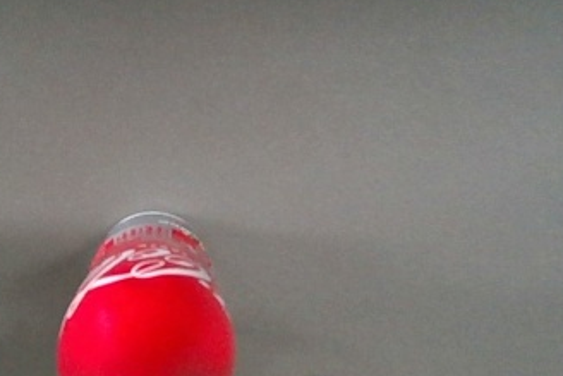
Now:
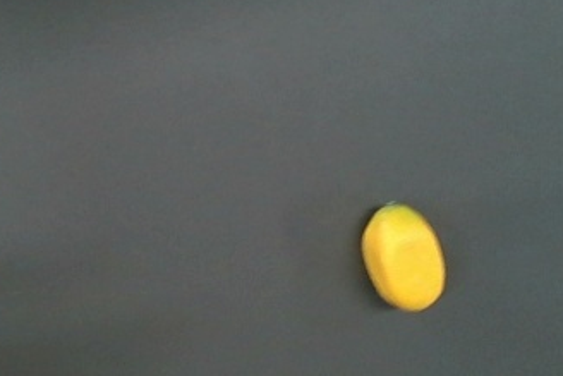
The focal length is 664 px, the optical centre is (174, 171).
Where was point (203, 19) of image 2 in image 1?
[239, 141]
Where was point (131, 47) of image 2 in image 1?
[109, 171]
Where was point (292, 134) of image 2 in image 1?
[365, 352]
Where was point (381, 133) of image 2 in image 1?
[517, 367]
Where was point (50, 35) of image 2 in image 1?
out of view
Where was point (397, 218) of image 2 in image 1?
out of view
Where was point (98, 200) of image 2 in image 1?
out of view
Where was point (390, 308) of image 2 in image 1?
out of view
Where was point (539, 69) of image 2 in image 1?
out of view
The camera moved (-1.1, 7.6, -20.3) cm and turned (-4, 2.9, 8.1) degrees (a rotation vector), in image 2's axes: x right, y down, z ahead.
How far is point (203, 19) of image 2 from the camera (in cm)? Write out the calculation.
In image 1: (239, 141)
Lens distortion: small
Corrected for the turn = (239, 141) rotated by (4, -2.9, -8.1) degrees = (197, 88)
Parallax in y = 88 − 19 = 69 px
Pixels from centre = 88 − 171 = -83 px
Depth = (focal length × move down − pixels from centre × move ahead) ÷ parallax = (664 × 7.6 − (-83) × (-20.3)) ÷ 69 = (5046.4 − 1684.9) ÷ 69 = 3361.5 ÷ 69 = 48.7 cm
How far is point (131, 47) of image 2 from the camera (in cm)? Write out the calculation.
In image 1: (109, 171)
Lens distortion: small
Corrected for the turn = (109, 171) rotated by (4, -2.9, -8.1) degrees = (72, 136)
Parallax in y = 136 − 47 = 89 px
Pixels from centre = 136 − 171 = -35 px
Depth = (focal length × move down − pixels from centre × move ahead) ÷ parallax = (664 × 7.6 − (-35) × (-20.3)) ÷ 89 = (5046.4 − 710.5) ÷ 89 = 4335.9 ÷ 89 = 48.7 cm
